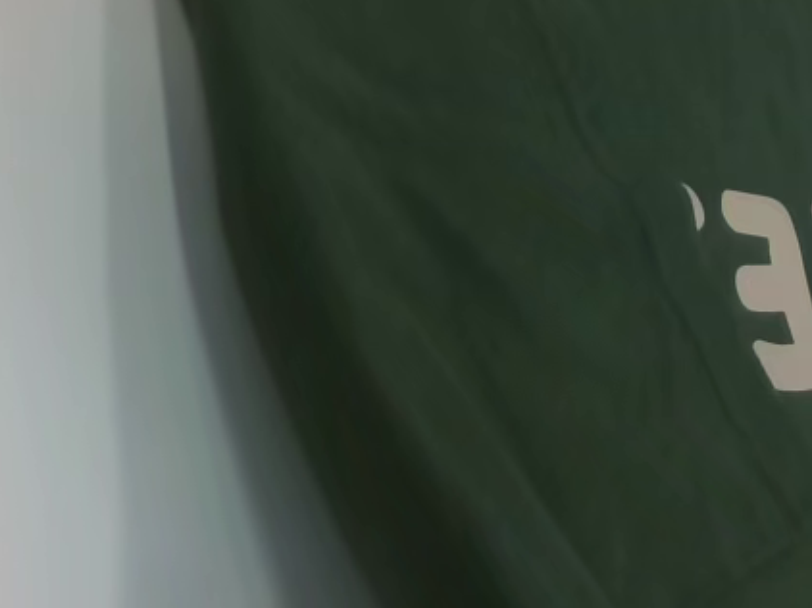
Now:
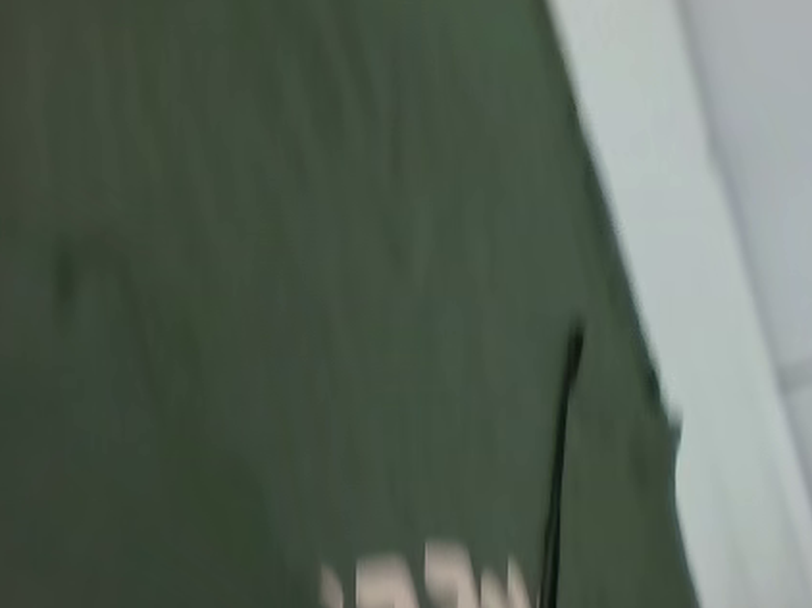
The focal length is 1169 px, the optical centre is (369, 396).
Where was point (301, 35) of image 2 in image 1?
out of view
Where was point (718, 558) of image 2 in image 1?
out of view
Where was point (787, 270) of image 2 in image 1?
out of view
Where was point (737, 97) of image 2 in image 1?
out of view
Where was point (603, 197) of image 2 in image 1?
out of view
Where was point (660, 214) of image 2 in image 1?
out of view
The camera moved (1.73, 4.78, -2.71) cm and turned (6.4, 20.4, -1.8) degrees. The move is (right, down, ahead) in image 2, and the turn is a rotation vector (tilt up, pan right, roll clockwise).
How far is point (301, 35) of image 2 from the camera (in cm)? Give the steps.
In image 1: out of view, so can't triangulate
Depth by eye ≈ 40.2 cm
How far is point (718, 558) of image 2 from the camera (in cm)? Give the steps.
In image 1: out of view, so can't triangulate
Depth by eye ≈ 65.2 cm
